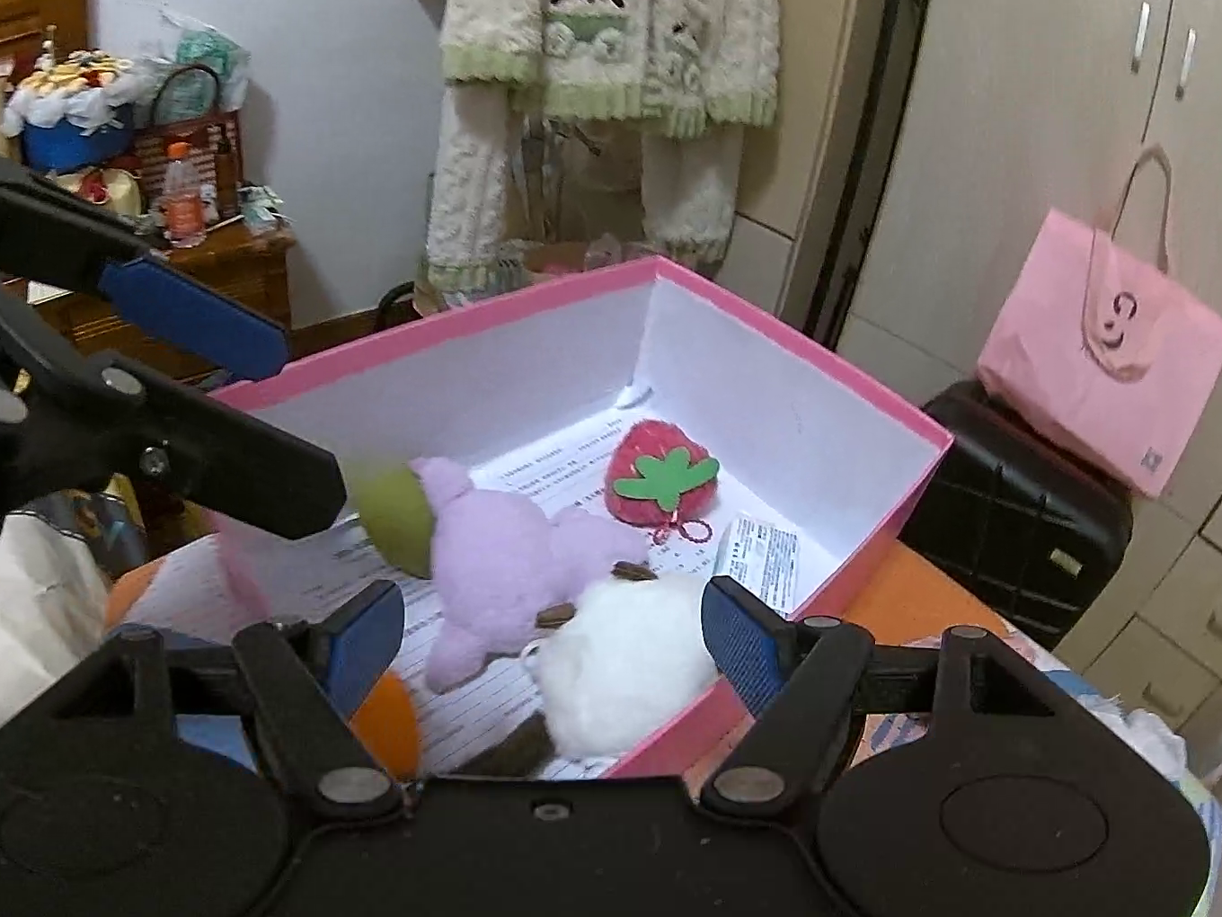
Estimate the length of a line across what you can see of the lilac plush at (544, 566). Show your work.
Physical size ≈ 10.1 cm
Endpoints: (432, 575), (646, 559)
Apparent size = √((646 - 432)² + (575 - 559)²) = 215 px
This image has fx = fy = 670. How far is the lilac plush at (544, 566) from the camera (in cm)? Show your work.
Depth = focal length · physical size / apparent size = 670 · 10.1 / 215 = 31.5 cm
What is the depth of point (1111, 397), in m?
0.618
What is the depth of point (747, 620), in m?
0.116
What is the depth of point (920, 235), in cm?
86.7
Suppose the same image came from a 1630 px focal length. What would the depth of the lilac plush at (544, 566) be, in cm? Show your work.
Depth = focal length · physical size / apparent size = 1630 · 10.1 / 215 = 76.6 cm
